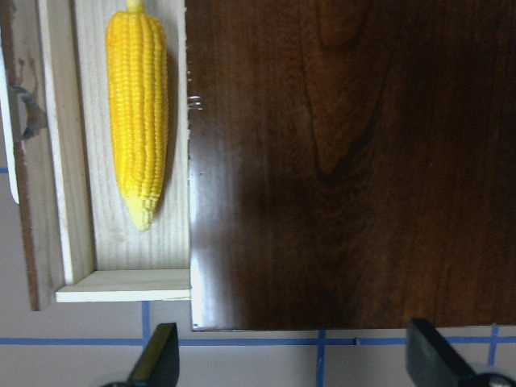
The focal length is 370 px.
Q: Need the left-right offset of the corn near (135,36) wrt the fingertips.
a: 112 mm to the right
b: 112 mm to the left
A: b
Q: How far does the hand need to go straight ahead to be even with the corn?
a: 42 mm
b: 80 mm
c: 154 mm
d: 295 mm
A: c
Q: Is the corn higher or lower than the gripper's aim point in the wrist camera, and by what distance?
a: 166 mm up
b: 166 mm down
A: a
